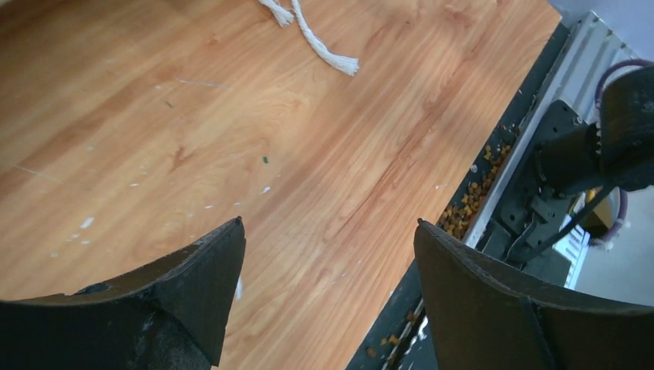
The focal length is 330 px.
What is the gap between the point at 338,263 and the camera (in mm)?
275

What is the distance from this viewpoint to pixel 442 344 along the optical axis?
0.365 feet

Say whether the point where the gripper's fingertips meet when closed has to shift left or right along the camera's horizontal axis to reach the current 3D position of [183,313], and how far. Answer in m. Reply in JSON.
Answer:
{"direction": "left", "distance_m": 0.037}

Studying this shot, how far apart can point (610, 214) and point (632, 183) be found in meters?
0.124

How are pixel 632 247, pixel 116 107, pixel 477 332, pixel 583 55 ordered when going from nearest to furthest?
pixel 477 332 → pixel 116 107 → pixel 632 247 → pixel 583 55

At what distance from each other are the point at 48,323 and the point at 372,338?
10.81 inches

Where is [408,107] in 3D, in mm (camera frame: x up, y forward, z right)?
(83, 342, 77)

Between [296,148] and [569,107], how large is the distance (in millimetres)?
357

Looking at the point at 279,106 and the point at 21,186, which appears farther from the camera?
the point at 279,106

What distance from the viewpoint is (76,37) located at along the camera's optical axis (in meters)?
0.258

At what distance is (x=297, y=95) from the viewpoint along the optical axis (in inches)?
12.03

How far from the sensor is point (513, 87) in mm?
401

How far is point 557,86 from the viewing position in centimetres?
43.1

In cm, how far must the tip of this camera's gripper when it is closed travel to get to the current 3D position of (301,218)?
12.9

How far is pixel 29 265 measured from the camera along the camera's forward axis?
21.1cm

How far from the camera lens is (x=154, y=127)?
0.847 feet

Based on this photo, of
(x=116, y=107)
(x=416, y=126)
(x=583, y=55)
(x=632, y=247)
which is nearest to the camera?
(x=116, y=107)

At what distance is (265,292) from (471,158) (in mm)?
245

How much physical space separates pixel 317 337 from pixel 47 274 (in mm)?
187

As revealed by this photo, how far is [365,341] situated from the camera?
282 mm

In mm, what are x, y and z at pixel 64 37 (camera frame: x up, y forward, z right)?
(117, 255, -208)

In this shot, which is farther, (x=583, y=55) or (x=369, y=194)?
(x=583, y=55)

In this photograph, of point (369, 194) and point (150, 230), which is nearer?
point (150, 230)

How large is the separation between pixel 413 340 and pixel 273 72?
10.43 inches

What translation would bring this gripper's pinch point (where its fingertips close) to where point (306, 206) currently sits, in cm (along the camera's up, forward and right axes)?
(0.2, 13.0, -2.1)

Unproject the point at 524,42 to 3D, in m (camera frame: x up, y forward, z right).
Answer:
(0.192, 0.433, 0.251)

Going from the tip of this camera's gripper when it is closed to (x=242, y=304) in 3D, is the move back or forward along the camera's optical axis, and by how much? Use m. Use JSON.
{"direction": "forward", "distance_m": 0.095}
